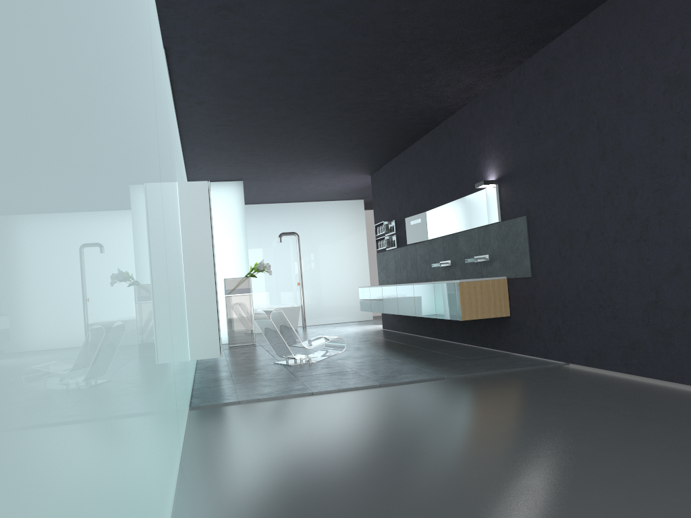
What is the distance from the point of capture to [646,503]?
2.86m

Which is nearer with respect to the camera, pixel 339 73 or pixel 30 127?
pixel 30 127

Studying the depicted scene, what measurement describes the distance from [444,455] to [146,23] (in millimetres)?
3433

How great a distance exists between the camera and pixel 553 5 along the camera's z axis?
6038mm

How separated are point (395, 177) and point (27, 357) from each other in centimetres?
1228

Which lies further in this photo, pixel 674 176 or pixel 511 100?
pixel 511 100

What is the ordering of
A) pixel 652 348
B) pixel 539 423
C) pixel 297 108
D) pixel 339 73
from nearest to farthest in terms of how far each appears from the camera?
1. pixel 539 423
2. pixel 652 348
3. pixel 339 73
4. pixel 297 108

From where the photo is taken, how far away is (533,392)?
570 centimetres

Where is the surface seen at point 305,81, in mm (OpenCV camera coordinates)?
(-517, -2447, 7698)

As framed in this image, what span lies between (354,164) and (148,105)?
9.78 meters

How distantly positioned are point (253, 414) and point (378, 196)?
30.3ft

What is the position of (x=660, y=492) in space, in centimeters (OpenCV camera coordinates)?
(157, 110, 298)

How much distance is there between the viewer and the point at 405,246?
1248 cm

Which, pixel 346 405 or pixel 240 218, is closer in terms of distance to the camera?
pixel 346 405

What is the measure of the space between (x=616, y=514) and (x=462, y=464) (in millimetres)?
1062

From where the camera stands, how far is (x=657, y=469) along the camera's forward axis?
3312mm

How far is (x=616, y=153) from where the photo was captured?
19.8ft

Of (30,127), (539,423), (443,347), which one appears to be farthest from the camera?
(443,347)

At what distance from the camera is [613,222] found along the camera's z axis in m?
6.17

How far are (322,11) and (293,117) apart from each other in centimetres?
349

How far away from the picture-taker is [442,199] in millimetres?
10475

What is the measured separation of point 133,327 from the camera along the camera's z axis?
7.04 feet

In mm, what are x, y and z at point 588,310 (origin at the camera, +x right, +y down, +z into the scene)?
(2706, 430, 6674)
